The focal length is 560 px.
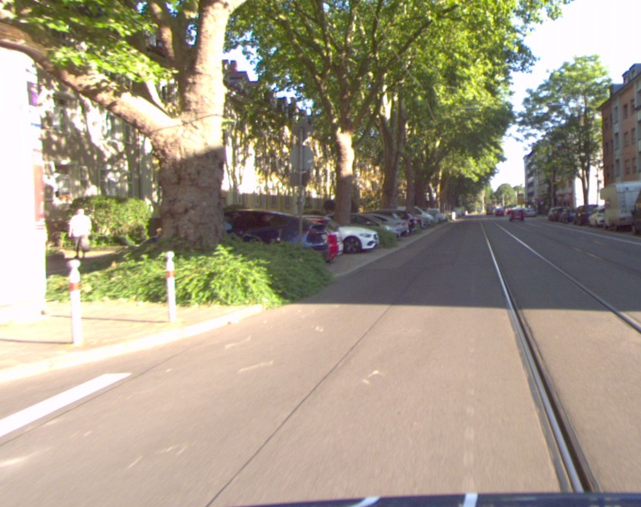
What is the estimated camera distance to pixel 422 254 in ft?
68.7

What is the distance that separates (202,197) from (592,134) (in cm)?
6387

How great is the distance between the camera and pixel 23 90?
924cm

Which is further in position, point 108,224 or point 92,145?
point 92,145

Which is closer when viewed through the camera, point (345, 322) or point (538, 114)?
point (345, 322)

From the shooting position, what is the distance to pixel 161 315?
31.9ft

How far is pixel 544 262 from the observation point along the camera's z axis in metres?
15.1

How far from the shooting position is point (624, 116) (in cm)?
5099

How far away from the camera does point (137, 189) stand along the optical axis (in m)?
31.9

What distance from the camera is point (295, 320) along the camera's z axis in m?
9.21

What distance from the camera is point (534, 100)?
6056 centimetres

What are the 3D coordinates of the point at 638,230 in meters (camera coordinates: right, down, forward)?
(16.90, -1.13, 26.81)

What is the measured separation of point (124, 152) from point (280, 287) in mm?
22833

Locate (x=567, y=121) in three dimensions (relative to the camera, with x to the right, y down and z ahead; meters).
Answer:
(27.61, -14.71, 57.64)

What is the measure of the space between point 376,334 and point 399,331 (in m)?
0.31

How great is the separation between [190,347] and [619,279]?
27.6ft

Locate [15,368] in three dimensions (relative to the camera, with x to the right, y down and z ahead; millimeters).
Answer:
(-3043, 1183, 7137)

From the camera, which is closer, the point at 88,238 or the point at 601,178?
the point at 88,238

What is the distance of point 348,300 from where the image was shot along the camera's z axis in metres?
10.8

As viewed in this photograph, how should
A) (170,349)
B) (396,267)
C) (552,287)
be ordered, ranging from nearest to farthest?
(170,349)
(552,287)
(396,267)

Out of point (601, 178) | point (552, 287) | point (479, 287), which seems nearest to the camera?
point (552, 287)

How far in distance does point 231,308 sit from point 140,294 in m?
1.78

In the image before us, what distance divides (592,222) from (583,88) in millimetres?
22869
